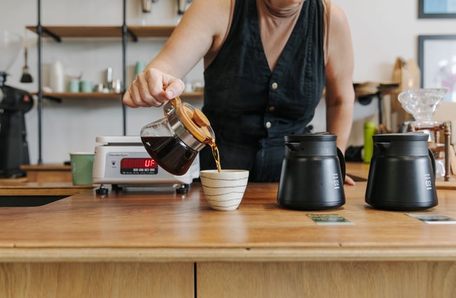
<question>The glass carafe seen at (177, 137): how wide?</question>
<answer>11 cm.</answer>
<question>Tell me the actual length of the carafe lid seen at (401, 137).</question>
<answer>12 cm.</answer>
<question>Determine the physical width of the black carafe seen at (311, 173).</question>
<answer>16 cm.</answer>
